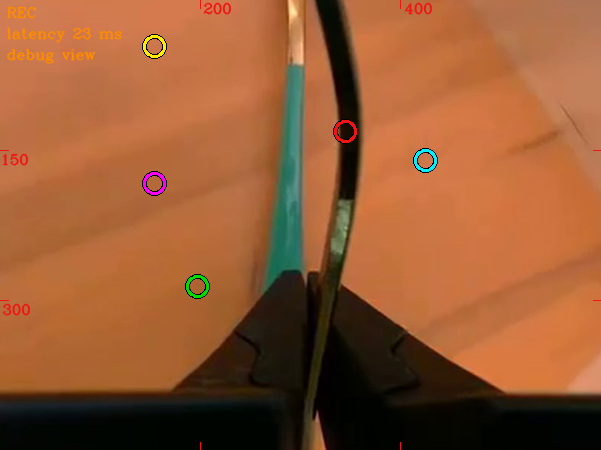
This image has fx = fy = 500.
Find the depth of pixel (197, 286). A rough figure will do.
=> around 118 mm
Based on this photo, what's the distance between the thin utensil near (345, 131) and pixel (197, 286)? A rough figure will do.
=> around 53 mm
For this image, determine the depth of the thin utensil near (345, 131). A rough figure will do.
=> around 127 mm
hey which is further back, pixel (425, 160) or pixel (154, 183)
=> pixel (425, 160)
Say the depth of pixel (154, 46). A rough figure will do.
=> around 112 mm
